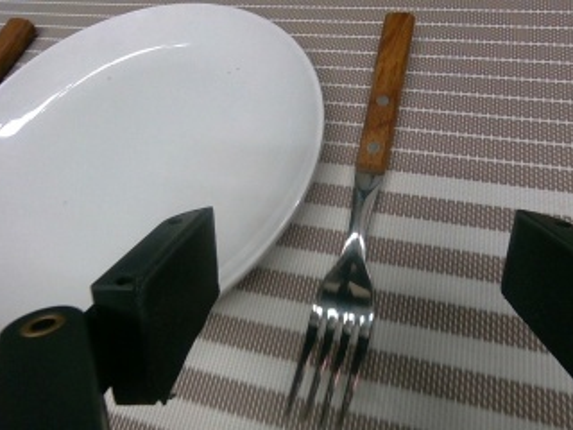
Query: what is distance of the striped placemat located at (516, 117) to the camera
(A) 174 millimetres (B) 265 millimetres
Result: (A)
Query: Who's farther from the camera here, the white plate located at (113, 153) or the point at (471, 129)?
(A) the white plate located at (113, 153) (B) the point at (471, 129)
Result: (A)
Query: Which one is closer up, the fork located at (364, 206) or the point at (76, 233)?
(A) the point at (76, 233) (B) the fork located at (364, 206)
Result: (B)
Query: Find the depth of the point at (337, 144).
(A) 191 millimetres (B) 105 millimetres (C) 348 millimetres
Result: (A)
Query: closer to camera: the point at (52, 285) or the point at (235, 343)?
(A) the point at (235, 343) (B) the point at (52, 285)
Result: (A)
